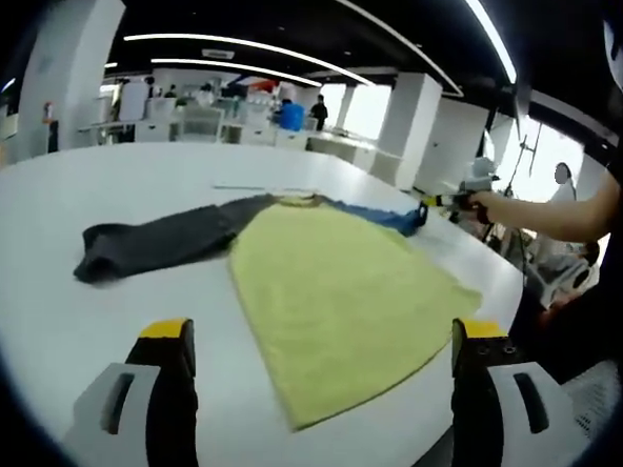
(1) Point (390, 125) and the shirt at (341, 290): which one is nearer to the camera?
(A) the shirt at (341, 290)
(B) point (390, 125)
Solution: A
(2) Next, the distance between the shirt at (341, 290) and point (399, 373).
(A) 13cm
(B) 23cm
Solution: A
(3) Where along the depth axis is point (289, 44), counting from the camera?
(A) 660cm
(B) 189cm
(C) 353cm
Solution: C
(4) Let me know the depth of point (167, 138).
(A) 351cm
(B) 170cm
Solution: B
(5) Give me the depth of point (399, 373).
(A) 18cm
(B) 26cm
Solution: A
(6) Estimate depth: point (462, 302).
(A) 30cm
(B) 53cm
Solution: A
